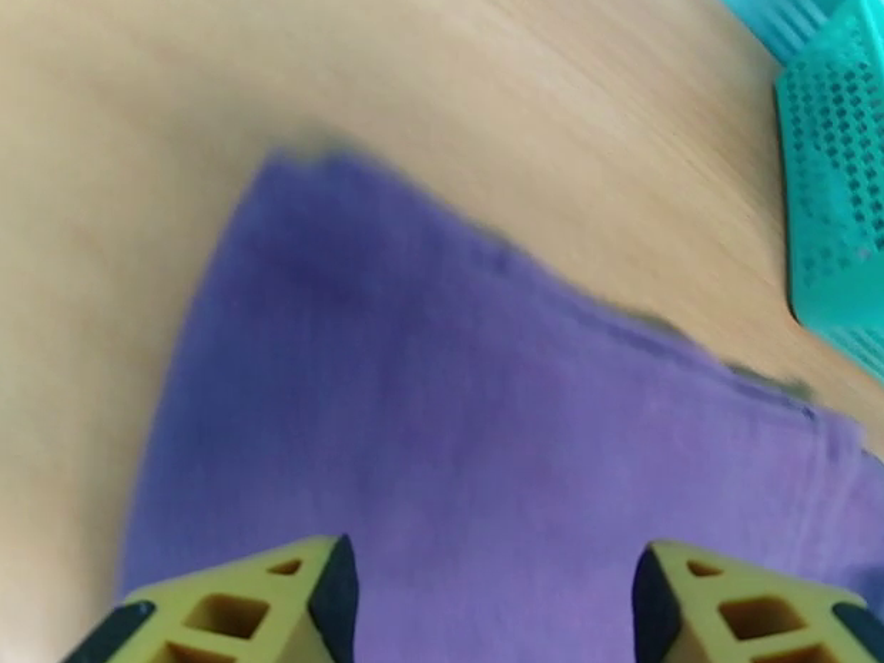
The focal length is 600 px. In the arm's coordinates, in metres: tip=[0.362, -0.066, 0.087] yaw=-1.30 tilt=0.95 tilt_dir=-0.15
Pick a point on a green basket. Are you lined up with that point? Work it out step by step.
Green basket: at (866, 283)
Going straight down, the gripper lands at: (369, 534)
Gap right in the picture ≈ 0.227 m
Gap up in the picture ≈ 0.101 m
Picture right, in the arm's axes = (cos(yaw), sin(yaw)) = (cos(-1.30), sin(-1.30)) = (0.267, -0.964)
Picture up, in the arm's axes = (-sin(yaw), cos(yaw)) = (0.964, 0.267)
Move = gap right × picture right + gap up × picture up = 0.227 × (0.267, -0.964) + 0.101 × (0.964, 0.267) = (0.158, -0.192) m
Goal = tip + move = (0.362, -0.066) + (0.158, -0.192) = (0.520, -0.258) m
Distance to move = √(0.158² + (-0.192)²) = 0.249 m
Lined up (within 0.02 m)? 0.249 ≥ 0.02, so no
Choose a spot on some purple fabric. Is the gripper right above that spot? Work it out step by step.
Purple fabric: at (391, 382)
Going straight down, the gripper lands at: (369, 534)
Gap right in the picture ≈ 0.005 m
Gap up in the picture ≈ 0.045 m
Picture right, in the arm's axes = (cos(yaw), sin(yaw)) = (cos(-1.30), sin(-1.30)) = (0.267, -0.964)
Picture up, in the arm's axes = (-sin(yaw), cos(yaw)) = (0.964, 0.267)
Move = gap right × picture right + gap up × picture up = 0.005 × (0.267, -0.964) + 0.045 × (0.964, 0.267) = (0.045, 0.007) m
Goal = tip + move = (0.362, -0.066) + (0.045, 0.007) = (0.407, -0.059) m
Distance to move = √(0.045² + 0.007²) = 0.046 m
Lined up (within 0.02 m)? 0.046 ≥ 0.02, so no
